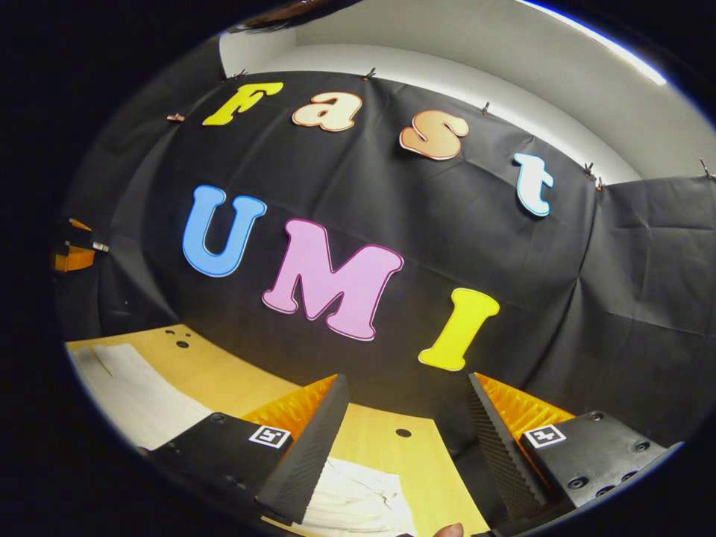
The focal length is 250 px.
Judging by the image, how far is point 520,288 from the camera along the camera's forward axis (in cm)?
62.2

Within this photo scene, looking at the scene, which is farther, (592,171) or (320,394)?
(592,171)

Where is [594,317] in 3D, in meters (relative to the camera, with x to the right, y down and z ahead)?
(0.793, 0.191, 0.500)

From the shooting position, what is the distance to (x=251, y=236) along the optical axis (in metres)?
0.696

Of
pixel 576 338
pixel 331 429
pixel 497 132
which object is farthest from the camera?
pixel 497 132

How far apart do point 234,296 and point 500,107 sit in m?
1.432

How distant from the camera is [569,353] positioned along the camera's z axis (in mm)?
527

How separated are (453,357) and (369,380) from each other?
0.282m

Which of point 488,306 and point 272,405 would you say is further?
point 488,306

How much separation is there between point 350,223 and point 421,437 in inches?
31.16

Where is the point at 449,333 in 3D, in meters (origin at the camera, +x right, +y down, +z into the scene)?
(0.261, 0.216, 0.637)

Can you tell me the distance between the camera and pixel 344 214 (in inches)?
26.12

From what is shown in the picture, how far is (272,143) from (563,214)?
42.75 inches

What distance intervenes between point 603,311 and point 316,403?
925 mm

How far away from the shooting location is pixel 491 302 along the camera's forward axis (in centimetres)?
62.2

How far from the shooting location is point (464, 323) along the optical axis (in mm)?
631

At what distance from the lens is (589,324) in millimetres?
508

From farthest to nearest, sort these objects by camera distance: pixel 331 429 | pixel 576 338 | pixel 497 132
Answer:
pixel 497 132, pixel 576 338, pixel 331 429

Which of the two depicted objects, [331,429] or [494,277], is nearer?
[331,429]

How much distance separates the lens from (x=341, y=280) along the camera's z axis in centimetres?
66.3

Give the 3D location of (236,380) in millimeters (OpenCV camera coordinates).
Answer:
(-443, 418, 660)

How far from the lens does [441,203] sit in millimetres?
634

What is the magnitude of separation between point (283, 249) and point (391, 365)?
515 mm
